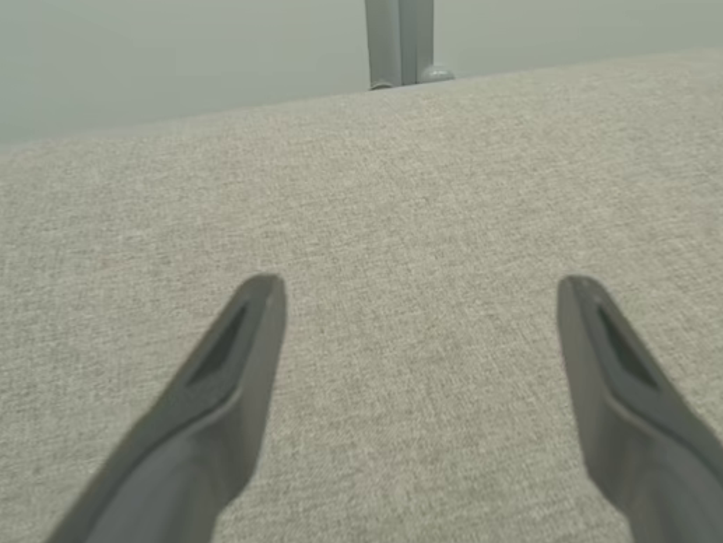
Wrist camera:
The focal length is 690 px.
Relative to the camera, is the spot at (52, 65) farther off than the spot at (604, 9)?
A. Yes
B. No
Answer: B.
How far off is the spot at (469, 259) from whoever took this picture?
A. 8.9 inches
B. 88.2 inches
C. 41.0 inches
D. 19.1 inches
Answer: A.
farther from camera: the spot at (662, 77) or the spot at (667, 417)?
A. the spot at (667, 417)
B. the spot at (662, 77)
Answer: B.
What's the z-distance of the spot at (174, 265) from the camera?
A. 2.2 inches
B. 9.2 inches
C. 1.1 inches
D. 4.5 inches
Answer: B.
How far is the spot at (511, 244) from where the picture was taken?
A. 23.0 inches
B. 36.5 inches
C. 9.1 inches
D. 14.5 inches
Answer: C.
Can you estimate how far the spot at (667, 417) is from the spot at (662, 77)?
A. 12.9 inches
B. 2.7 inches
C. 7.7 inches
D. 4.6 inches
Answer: A.
